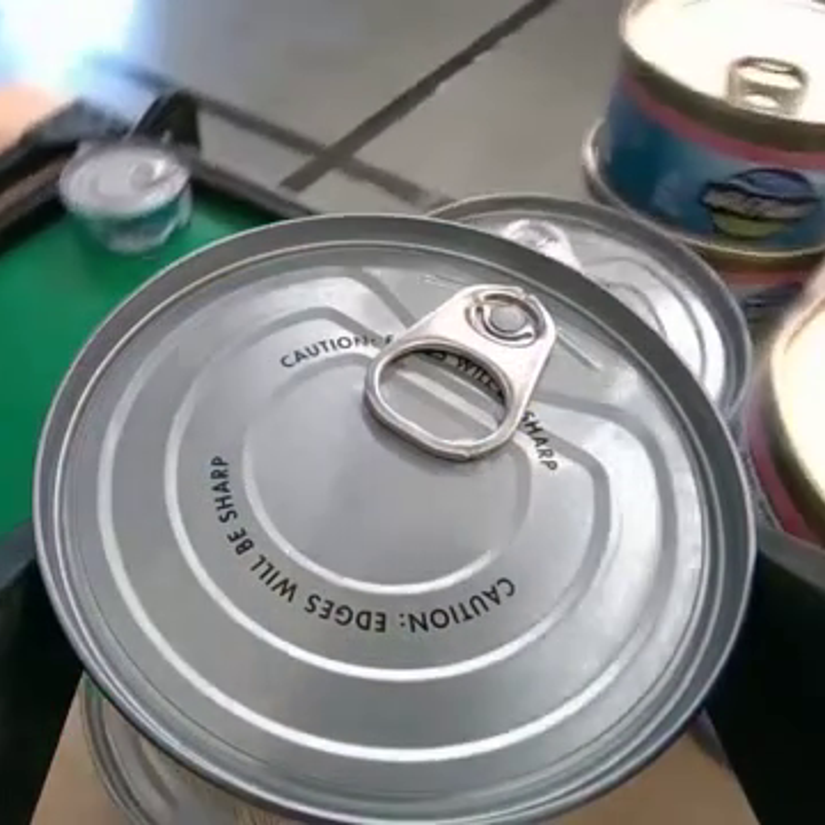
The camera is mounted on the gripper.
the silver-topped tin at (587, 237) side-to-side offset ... right: 6.1 centimeters
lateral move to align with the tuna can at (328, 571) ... left: 1.0 centimeters
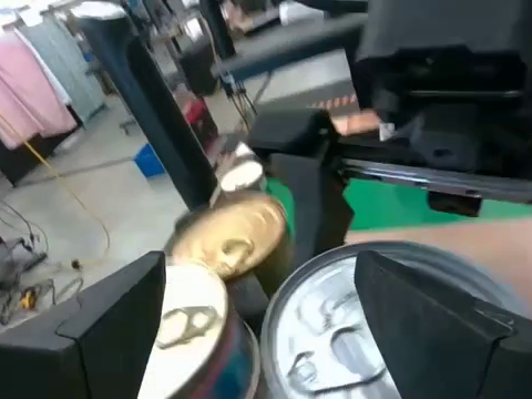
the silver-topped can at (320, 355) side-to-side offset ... right: 1.9 centimeters
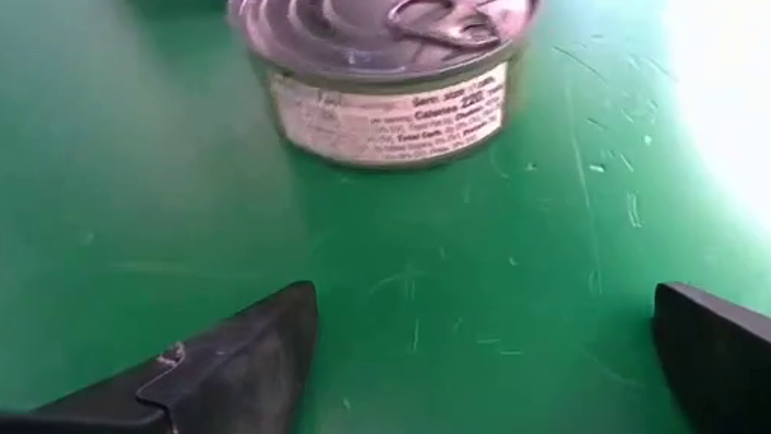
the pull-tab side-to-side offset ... left: 0.8 centimeters
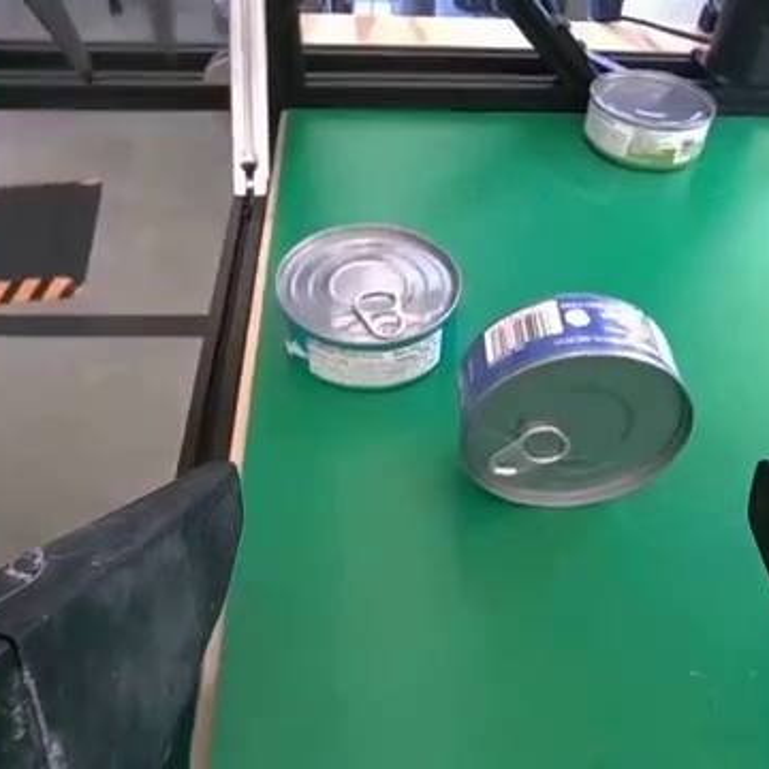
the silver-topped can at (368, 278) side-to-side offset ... left: 4.9 centimeters
